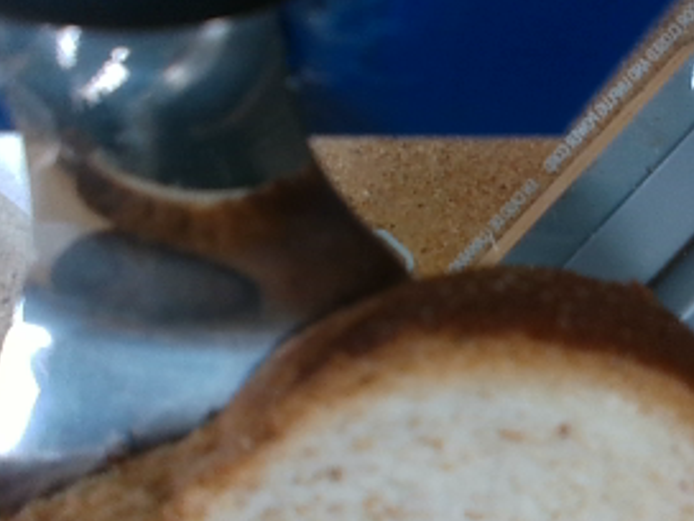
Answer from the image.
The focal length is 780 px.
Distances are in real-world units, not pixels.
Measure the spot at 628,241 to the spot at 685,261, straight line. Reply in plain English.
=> Straight-line distance, the spot at 628,241 to the spot at 685,261: 1.0 cm.
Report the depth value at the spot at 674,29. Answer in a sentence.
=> The z-distance from the camera to the spot at 674,29 is 14.2 cm.
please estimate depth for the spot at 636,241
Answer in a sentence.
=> Looking through the camera, the spot at 636,241 is about 14.5 cm away.
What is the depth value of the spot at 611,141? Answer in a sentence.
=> The camera is separated from the spot at 611,141 by 14.4 cm.
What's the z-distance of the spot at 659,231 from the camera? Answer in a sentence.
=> The spot at 659,231 has a depth from the camera of 14.4 cm.
